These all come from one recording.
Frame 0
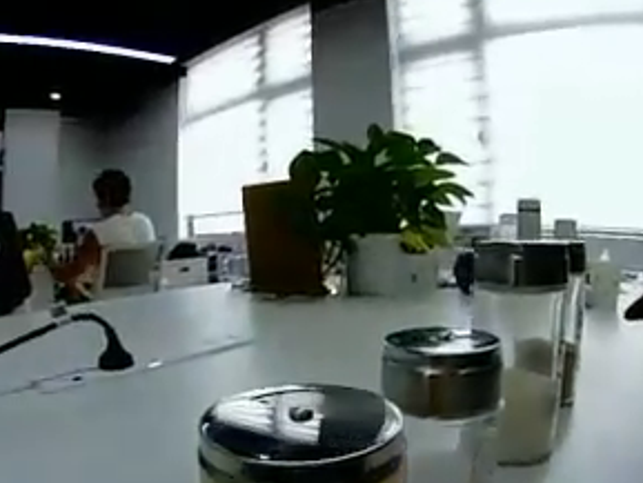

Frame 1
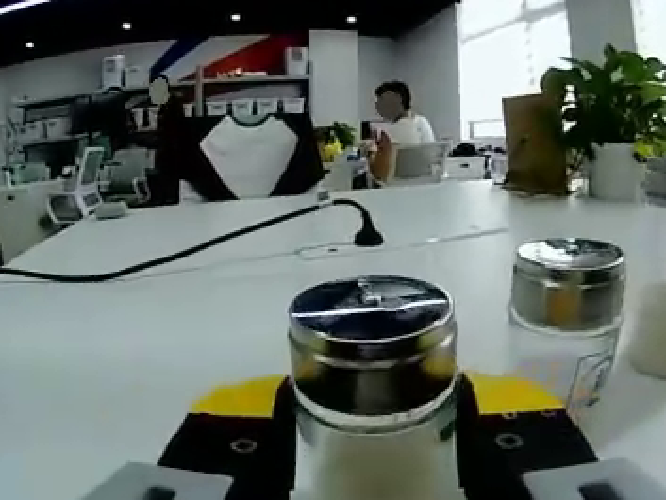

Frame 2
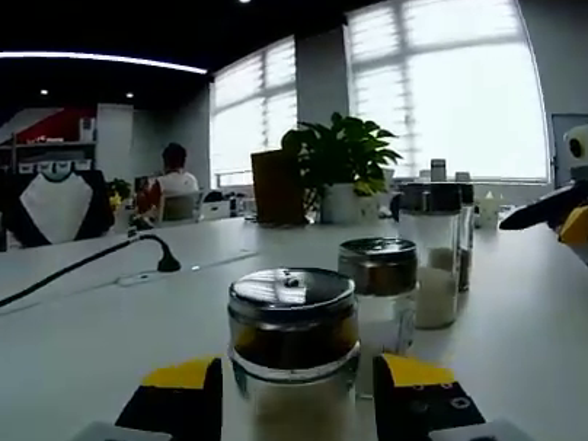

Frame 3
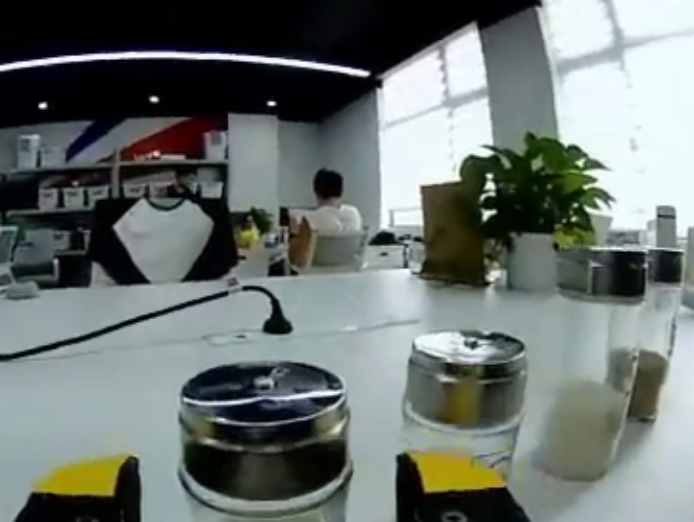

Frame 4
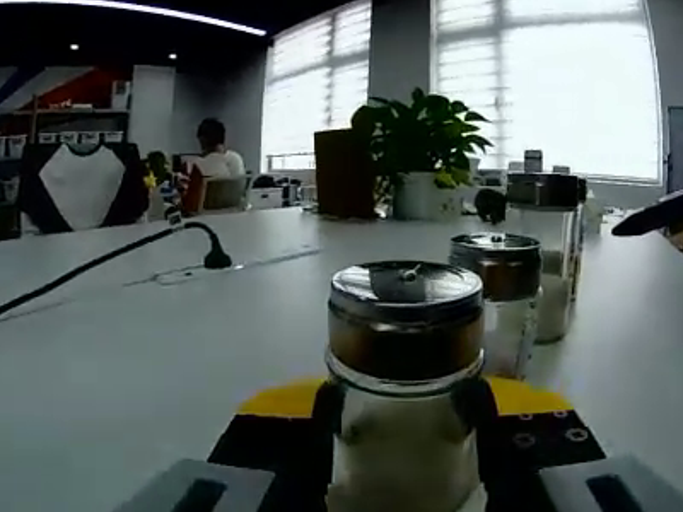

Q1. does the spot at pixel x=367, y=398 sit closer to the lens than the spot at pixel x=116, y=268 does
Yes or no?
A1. Yes.

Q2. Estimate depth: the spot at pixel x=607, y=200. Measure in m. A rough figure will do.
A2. 1.8 metres.

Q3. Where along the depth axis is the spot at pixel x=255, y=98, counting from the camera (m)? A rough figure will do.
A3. 4.2 metres.

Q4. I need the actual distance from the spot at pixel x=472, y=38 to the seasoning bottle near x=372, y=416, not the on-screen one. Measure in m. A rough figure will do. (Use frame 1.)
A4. 4.4 metres.

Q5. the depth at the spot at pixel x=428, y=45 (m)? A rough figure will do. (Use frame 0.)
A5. 2.7 metres.

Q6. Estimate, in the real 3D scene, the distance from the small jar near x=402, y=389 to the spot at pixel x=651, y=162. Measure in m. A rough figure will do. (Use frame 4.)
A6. 2.5 metres.

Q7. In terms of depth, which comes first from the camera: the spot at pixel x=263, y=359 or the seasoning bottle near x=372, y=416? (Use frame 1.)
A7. The seasoning bottle near x=372, y=416.

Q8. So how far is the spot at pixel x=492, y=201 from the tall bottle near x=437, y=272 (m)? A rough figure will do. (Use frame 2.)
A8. 0.7 metres.

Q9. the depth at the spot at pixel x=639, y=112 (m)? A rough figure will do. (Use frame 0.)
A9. 1.9 metres.

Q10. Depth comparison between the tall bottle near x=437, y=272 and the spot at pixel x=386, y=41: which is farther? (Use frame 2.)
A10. The spot at pixel x=386, y=41.

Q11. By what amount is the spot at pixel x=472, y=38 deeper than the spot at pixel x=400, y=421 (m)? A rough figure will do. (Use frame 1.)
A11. 3.5 metres.

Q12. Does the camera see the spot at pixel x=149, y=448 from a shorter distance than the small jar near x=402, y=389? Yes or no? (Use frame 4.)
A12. No.

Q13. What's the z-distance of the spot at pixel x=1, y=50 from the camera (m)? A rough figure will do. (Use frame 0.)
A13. 3.5 metres.

